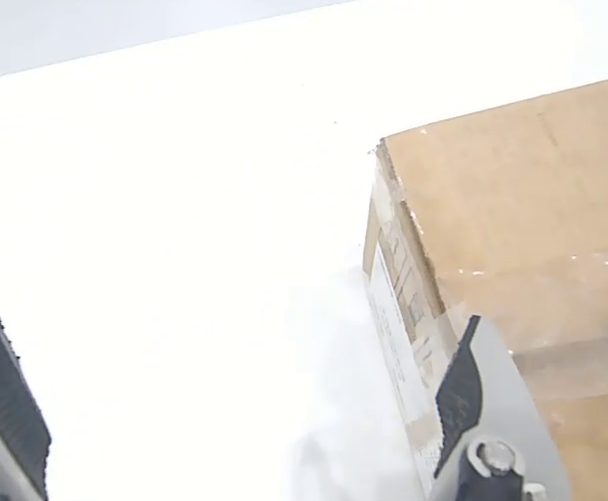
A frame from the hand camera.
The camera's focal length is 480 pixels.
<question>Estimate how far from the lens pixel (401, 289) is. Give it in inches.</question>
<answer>10.5 in</answer>
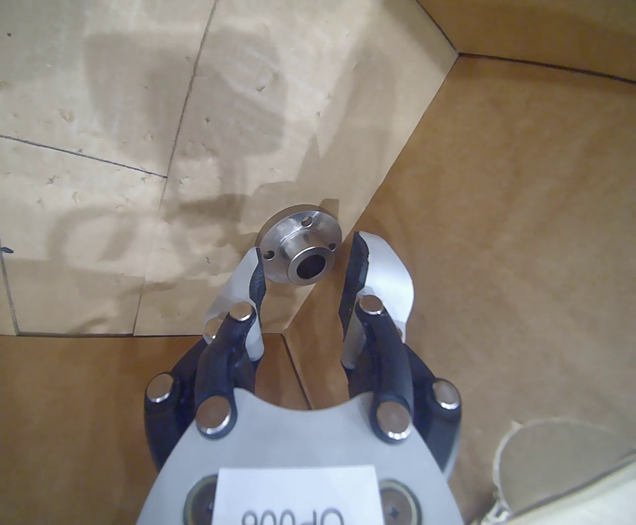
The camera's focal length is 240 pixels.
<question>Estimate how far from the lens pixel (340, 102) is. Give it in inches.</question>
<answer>4.4 in</answer>
